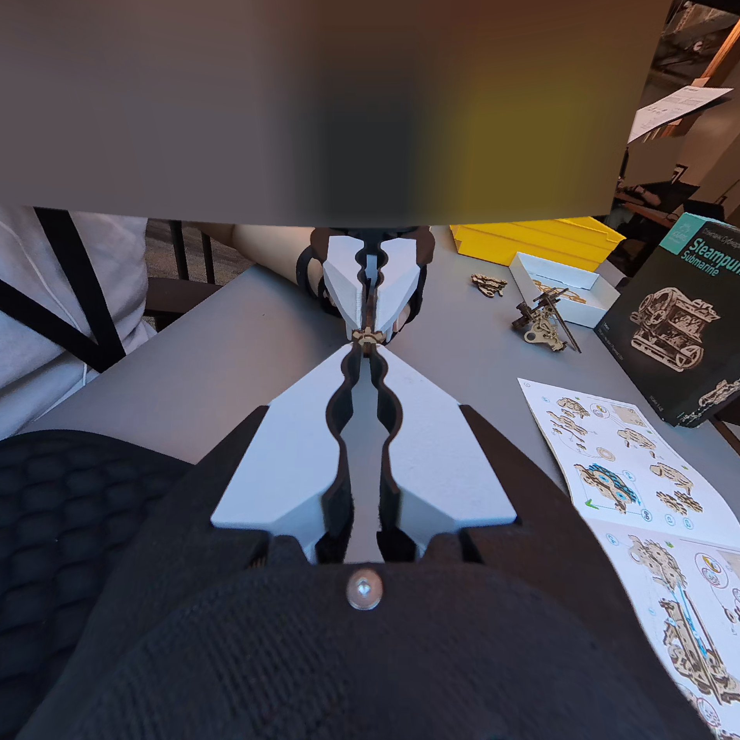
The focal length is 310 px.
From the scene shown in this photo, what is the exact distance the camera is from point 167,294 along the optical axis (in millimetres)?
505

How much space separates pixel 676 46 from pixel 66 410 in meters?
8.10

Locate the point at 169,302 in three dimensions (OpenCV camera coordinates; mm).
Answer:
(-314, -108, 493)

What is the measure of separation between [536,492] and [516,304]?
1.622 feet

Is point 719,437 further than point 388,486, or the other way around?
point 719,437

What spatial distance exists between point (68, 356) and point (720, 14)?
7.27m

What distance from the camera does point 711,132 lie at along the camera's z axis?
4.71m

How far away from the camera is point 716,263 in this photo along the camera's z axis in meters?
0.32

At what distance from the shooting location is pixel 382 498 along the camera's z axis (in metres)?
0.09

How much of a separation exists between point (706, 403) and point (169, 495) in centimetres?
44.7

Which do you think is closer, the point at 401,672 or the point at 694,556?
the point at 401,672

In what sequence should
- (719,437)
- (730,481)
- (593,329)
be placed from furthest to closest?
(593,329) → (719,437) → (730,481)

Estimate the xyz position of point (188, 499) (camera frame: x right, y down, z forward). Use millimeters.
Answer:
(-39, 28, 68)

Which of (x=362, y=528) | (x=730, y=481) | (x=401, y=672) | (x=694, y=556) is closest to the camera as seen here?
(x=401, y=672)

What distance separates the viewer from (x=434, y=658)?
43 millimetres

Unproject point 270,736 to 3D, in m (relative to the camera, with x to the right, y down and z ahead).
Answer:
(-0.012, 0.043, 0.037)

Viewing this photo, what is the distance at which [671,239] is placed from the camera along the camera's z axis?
38.4 cm

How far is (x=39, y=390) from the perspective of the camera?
201mm

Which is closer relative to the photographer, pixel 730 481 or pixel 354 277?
pixel 354 277

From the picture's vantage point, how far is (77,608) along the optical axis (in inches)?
4.93

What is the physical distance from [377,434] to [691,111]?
1.38 meters

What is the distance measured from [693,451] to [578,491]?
7.15 inches

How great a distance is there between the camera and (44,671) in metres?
0.11
